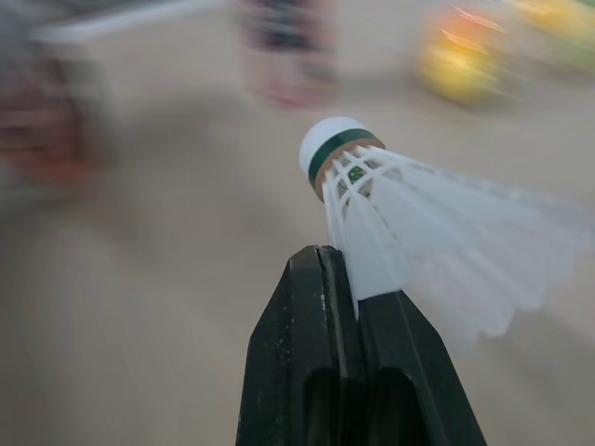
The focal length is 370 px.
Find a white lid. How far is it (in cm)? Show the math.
Pixel: (329, 127)
Opposite edges: (299, 158), (353, 119)
Size in the image = sqrt((353 - 299)^2 + (158 - 119)^2) = 67 px
True size: about 2.2 cm
Depth = focal length * true size / size in the image = 370 * 2.2 / 67 = 12.1 cm
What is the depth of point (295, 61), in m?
0.31
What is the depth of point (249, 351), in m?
0.06
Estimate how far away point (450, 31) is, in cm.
31.0
